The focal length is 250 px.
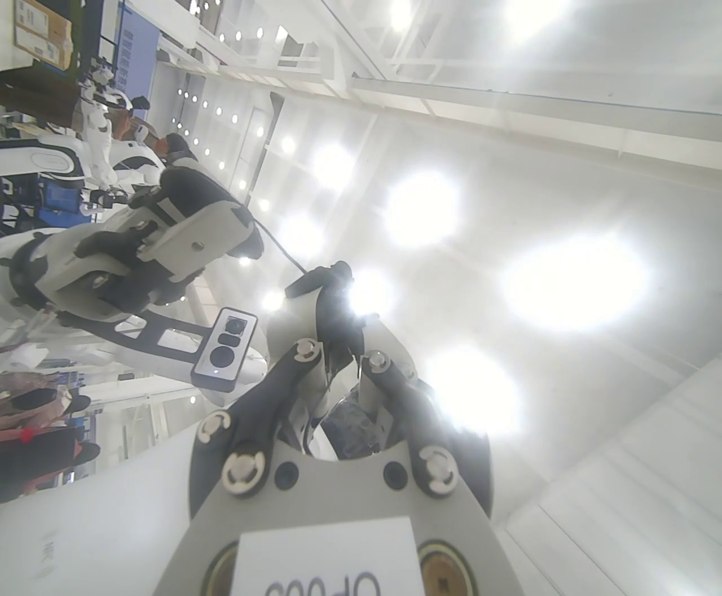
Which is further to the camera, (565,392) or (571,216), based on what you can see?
(565,392)

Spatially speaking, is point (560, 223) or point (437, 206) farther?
point (437, 206)

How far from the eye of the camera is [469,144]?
3.852 metres

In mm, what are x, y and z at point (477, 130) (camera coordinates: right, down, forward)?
(1975, -2512, 3807)

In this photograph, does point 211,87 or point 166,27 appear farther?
point 211,87

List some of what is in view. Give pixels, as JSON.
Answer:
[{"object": "strand", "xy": [282, 250]}]

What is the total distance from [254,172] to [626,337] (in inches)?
291.32

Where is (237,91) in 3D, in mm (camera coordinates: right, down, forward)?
(-2737, -5092, 6249)

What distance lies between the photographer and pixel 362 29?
4661 mm

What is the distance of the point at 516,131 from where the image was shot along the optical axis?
11.413 ft

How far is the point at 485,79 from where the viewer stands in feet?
11.608

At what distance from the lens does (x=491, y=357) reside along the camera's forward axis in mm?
3929

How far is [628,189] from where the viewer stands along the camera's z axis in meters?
2.808

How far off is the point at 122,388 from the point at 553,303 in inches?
290.66

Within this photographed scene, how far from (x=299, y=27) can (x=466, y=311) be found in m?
6.498

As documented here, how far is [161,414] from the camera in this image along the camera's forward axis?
5.251 metres

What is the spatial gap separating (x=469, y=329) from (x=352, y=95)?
4.946 metres

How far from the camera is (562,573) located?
3.241m
